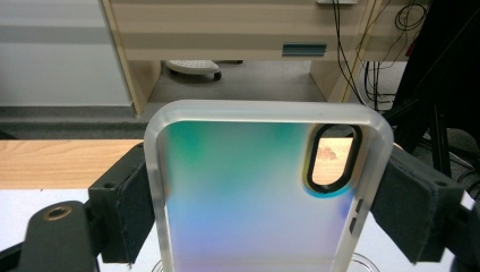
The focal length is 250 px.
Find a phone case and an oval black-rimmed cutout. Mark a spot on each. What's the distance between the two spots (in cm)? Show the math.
Phone case: at (247, 220), depth ≈ 8.4 cm
Oval black-rimmed cutout: at (320, 189), depth ≈ 8.0 cm
Difference across the image ≈ 2.6 cm
Depth difference = 8.4 − 8.0 = 0.4 cm
Distance = √(difference across the image² + depth difference²) = √(2.6² + 0.4²) = 2.6 cm
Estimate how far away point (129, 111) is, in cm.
139.8
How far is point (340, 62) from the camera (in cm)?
125.6
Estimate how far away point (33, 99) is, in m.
1.328
